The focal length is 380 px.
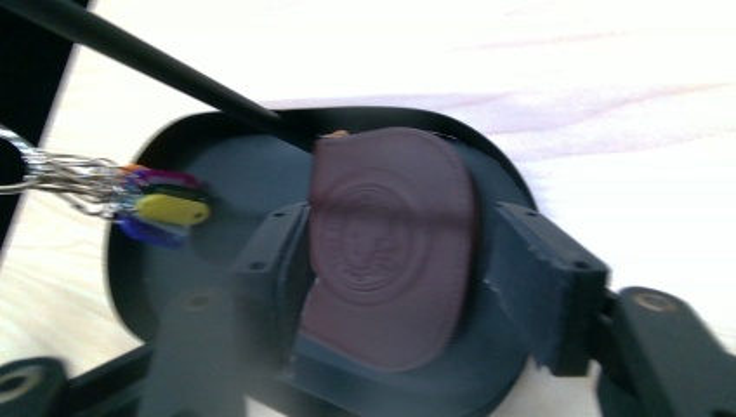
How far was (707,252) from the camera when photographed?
0.459 feet

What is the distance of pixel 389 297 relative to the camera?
164mm

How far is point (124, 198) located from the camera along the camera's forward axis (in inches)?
8.92

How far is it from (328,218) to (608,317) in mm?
129

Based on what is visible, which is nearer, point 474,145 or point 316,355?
point 474,145

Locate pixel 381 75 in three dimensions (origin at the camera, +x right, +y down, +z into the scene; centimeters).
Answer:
(0.8, -8.0, 22.9)

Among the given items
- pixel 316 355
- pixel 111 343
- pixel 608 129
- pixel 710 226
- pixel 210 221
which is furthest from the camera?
pixel 111 343

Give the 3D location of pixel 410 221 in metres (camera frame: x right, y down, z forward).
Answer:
(0.019, 0.006, 0.163)

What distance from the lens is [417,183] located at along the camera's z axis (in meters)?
0.16

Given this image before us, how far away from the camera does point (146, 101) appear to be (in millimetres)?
350

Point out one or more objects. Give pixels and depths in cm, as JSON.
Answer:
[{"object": "maroon leather pouch", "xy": [391, 252], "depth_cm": 16.5}]

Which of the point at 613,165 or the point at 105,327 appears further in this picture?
the point at 105,327

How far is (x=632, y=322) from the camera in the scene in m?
0.06

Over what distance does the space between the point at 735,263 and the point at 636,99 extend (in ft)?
0.24

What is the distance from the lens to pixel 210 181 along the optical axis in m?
0.28

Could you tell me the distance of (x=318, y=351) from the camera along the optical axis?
0.676 feet

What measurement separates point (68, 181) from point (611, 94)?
0.28 m

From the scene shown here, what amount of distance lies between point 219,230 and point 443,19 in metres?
0.20
